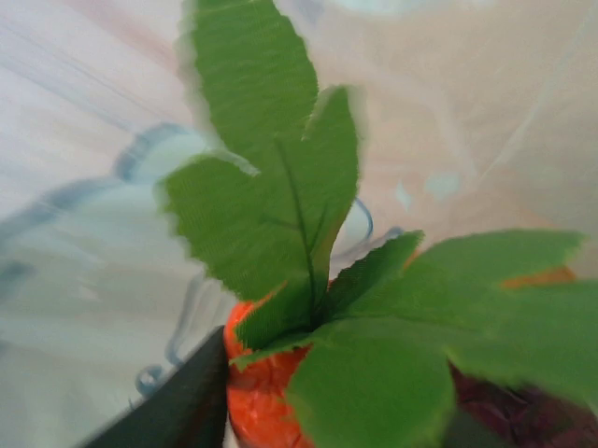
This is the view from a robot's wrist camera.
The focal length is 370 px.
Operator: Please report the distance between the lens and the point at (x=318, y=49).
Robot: Approximately 56.1 cm
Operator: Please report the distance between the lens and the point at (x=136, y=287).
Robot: Approximately 50.8 cm
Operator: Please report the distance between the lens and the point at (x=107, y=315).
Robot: Approximately 48.7 cm
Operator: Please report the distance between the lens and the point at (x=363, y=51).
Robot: Approximately 47.5 cm
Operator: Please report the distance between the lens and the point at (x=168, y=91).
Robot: Approximately 50.8 cm
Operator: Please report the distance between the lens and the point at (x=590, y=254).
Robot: Approximately 22.7 cm
